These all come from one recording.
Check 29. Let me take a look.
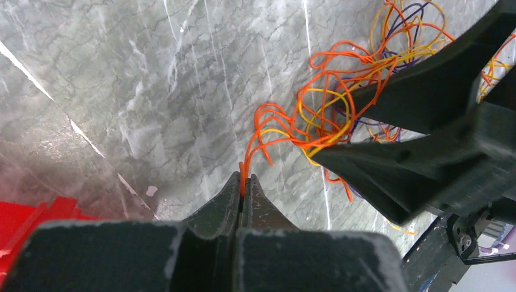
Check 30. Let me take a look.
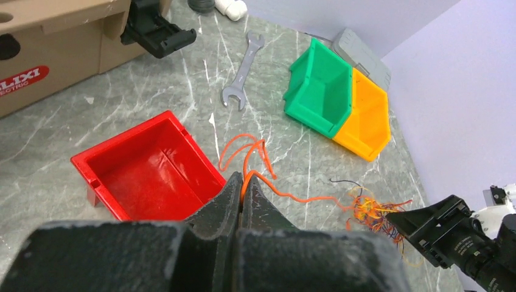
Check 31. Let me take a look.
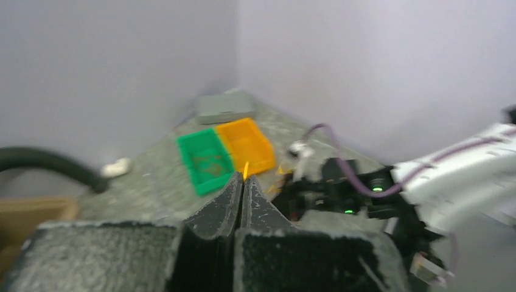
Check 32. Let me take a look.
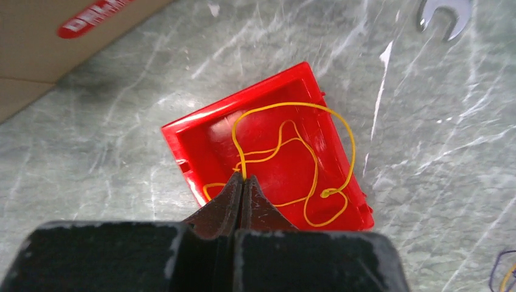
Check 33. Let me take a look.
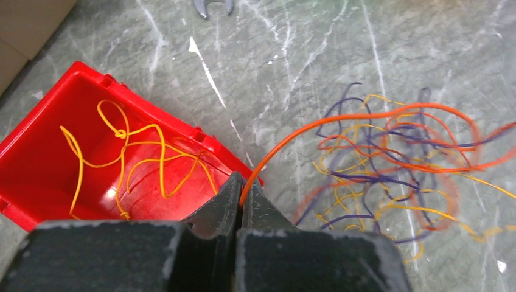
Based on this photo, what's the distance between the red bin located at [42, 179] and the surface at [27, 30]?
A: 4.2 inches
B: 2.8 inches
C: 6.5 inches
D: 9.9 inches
C
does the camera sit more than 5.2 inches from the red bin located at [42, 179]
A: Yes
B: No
A
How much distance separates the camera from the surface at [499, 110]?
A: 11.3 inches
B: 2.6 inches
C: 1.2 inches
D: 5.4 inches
A
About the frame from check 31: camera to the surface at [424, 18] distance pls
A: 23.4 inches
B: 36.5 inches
A
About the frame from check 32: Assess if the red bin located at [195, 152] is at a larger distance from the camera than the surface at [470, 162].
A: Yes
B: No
B
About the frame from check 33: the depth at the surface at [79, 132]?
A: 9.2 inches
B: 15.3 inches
A
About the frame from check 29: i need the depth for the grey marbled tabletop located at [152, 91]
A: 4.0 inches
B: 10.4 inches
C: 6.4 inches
C
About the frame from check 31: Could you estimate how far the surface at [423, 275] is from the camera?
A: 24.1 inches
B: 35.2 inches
A
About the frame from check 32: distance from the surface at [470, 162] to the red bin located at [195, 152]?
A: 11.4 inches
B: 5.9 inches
A
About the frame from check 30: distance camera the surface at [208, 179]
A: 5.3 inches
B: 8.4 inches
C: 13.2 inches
C
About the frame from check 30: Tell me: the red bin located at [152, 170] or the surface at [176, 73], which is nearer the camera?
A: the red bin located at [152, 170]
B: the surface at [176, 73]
A
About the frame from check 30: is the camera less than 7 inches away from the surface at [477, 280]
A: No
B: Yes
A
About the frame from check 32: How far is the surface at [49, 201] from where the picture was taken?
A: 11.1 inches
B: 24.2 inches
A
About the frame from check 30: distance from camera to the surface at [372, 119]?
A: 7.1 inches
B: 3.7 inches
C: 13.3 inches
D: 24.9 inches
D
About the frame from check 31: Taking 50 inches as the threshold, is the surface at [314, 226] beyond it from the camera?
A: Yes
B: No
B
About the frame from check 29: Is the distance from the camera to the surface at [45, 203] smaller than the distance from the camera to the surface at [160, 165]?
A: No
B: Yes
B
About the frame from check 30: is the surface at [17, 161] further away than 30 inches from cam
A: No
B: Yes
A
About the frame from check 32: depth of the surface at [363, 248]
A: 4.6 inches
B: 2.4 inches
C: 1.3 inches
C
